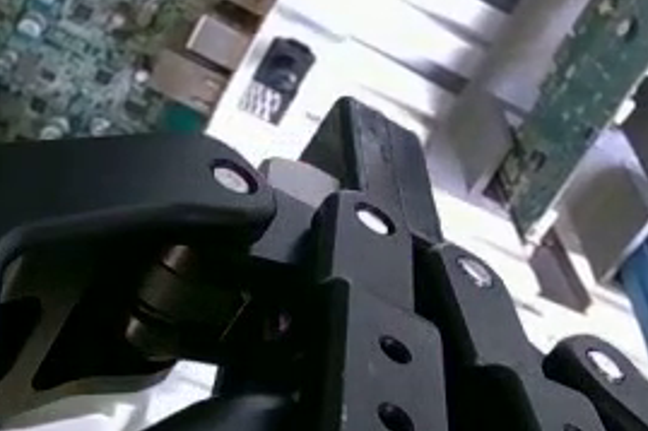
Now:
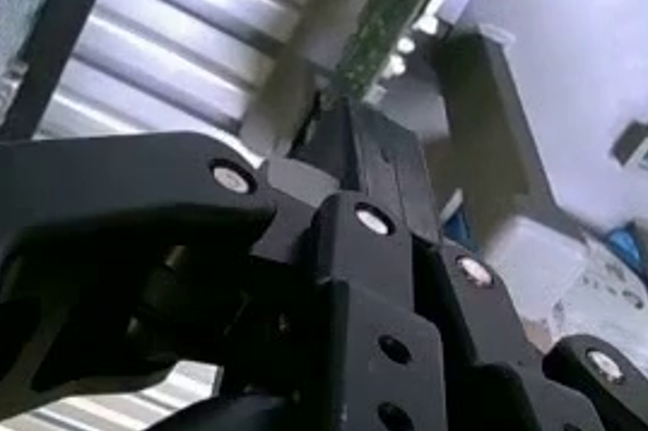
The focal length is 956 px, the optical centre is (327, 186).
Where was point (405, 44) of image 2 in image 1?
[634, 88]
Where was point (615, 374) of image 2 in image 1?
on the gripper
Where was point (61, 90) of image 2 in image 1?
hidden
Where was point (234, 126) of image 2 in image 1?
hidden
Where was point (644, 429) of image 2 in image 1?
on the gripper
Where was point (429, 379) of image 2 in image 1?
on the gripper
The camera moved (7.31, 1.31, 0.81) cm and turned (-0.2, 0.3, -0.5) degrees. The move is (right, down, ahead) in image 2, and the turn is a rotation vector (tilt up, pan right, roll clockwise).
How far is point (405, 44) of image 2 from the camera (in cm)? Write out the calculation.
Match in image 1: (634, 88)
Lens distortion: small
With the camera's turn undone = (634, 88) rotated by (0.2, -0.3, 0.5) degrees = (629, 87)
Shift in x = 629 - 405 = 224 px
Pixels from centre = 629 - 327 = 302 px
Depth = (focal length * move right - pixels from centre * move ahead) / shift = (956 * 7.31 - 302 * 0.81) / 224 = (6988.36 - 244.62) / 224 = 6743.74 / 224 = 30.1 cm
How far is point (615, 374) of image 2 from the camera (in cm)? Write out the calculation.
Match in image 1: it moves with the camera, so can't triangulate
Estimated depth ~ 11.6 cm
